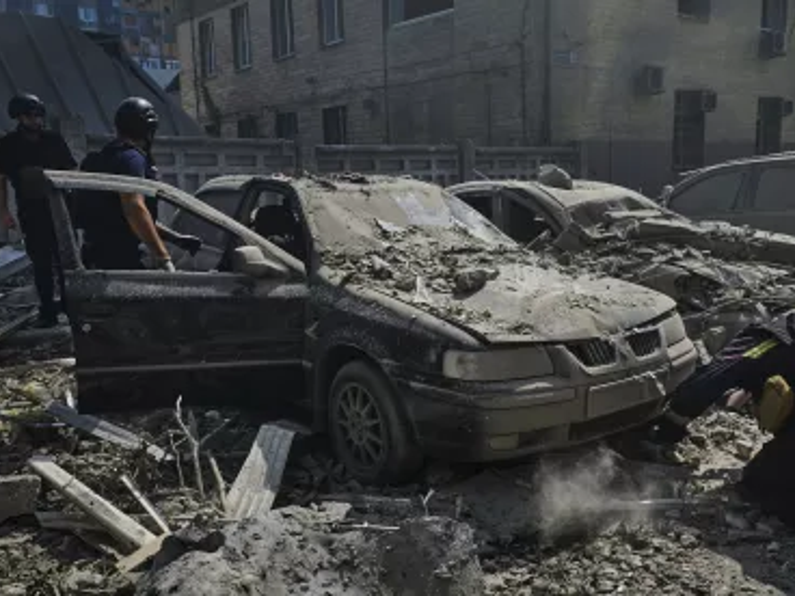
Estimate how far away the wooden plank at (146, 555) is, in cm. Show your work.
Opposite edges: (116, 568), (170, 534)
Physical size ≈ 25.8 cm
Size in the image = √((170 − 116)² + (568 − 534)²) = 64 px
Focal length ≈ 790 px
Distance from the camera = focal length × physical size / size in the image = 790 × 25.8 / 64 = 318.5 cm
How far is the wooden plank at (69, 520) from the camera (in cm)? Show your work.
Opposite edges: (37, 521), (100, 524)
Physical size ≈ 27.6 cm
Size in the image = √((100 − 37)² + (524 − 521)²) = 63 px
Distance from the camera = focal length × physical size / size in the image = 790 × 27.6 / 63 = 346.1 cm
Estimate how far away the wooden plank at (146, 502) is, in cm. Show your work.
Opposite edges: (122, 473), (168, 534)
Physical size ≈ 34.4 cm
Size in the image = √((168 − 122)² + (534 − 473)²) = 76 px
Distance from the camera = focal length × physical size / size in the image = 790 × 34.4 / 76 = 357.6 cm
